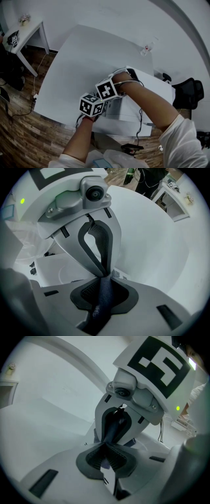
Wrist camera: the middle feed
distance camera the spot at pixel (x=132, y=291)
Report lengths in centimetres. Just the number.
3.8
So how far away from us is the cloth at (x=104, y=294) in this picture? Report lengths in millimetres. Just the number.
59
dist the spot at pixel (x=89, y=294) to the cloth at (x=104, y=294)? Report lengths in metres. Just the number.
0.021
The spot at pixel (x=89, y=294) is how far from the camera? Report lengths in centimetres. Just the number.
5.3
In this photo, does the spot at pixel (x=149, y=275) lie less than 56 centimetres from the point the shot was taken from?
Yes
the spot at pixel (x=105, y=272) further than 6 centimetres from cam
Yes
